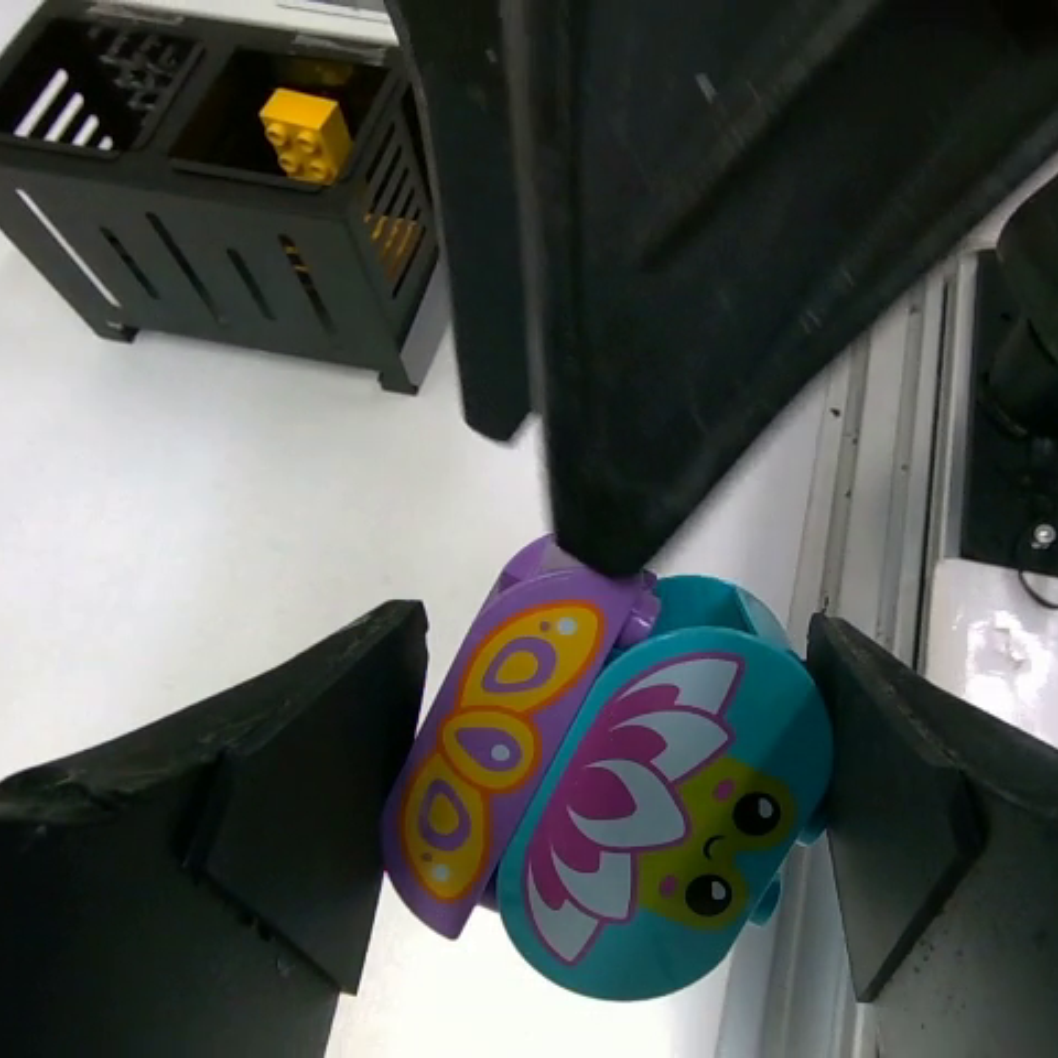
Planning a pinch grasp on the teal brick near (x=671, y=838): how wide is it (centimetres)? 3.8 cm
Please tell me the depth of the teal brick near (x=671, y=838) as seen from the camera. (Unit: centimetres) 12.9 cm
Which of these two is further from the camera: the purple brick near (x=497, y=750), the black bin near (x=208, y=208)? the black bin
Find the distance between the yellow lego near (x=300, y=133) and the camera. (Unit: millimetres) 400 mm
